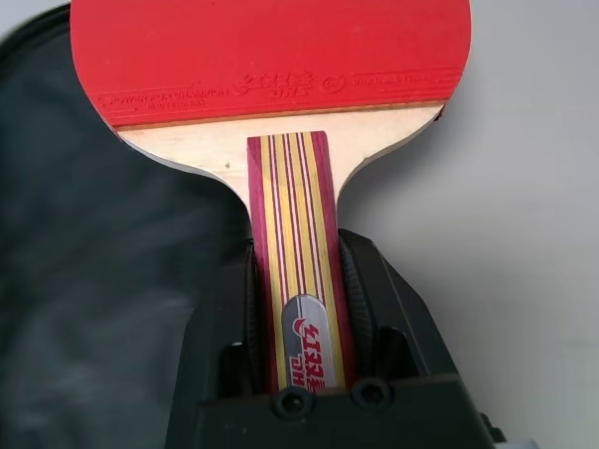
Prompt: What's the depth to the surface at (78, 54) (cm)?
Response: ~12.6 cm

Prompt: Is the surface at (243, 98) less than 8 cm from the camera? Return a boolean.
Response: false

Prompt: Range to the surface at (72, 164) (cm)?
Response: ~18.1 cm

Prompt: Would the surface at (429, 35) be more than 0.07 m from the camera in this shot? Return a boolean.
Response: true

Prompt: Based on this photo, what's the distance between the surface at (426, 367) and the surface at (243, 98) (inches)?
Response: ~3.8 in

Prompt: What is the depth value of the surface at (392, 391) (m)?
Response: ~0.065 m

